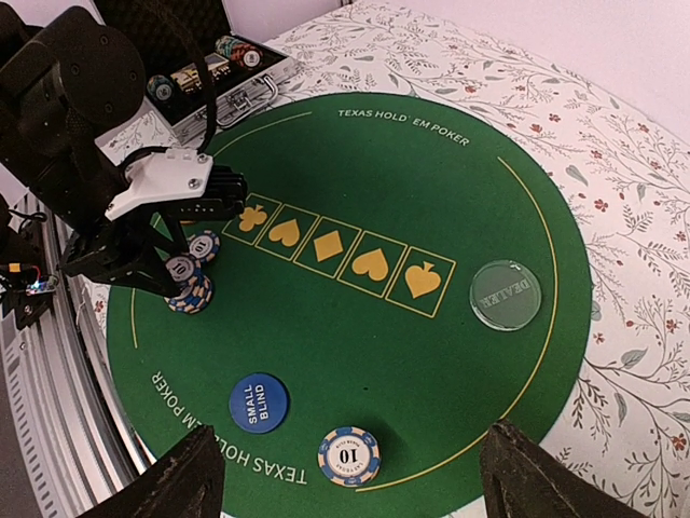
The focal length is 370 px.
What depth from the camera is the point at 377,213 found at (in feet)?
1.133

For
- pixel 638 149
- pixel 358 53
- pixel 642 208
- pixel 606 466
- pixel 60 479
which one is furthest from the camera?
pixel 358 53

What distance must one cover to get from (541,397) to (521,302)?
3.08 inches

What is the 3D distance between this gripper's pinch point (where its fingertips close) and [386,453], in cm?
16.9

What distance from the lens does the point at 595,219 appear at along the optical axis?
1.011ft

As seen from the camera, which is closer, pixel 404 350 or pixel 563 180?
pixel 404 350

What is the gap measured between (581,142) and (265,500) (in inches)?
18.99

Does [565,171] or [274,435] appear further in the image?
[565,171]

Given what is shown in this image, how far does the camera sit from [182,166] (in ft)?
0.725

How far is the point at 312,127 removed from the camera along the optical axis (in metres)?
0.428

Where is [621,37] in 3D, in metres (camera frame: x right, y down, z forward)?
(0.370, -0.296, 0.336)

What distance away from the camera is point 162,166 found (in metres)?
0.219

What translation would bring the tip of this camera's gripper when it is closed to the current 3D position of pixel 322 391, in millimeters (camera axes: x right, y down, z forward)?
(-19, 49, 173)

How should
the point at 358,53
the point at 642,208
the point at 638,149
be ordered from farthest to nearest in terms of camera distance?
the point at 358,53 → the point at 638,149 → the point at 642,208

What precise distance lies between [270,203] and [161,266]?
145 millimetres

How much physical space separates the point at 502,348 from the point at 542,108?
12.73 inches

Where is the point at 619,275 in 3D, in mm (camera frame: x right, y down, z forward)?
(252, 17, 275)

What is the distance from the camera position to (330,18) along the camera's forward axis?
2.022ft

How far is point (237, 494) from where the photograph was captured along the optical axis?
0.229m

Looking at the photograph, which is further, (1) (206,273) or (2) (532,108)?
(2) (532,108)

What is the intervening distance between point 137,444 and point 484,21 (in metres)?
0.746

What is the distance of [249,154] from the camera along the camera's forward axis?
1.371 feet

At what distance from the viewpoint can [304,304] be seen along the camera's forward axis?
0.306 metres

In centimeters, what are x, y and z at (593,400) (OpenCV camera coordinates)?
(19.2, 11.2, 22.7)

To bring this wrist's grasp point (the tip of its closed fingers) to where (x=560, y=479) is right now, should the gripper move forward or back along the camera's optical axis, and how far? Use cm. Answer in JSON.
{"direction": "back", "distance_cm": 3.6}

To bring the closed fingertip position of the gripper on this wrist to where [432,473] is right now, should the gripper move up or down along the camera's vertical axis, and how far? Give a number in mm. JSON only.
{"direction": "down", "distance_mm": 99}

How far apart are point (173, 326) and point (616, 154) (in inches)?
20.48
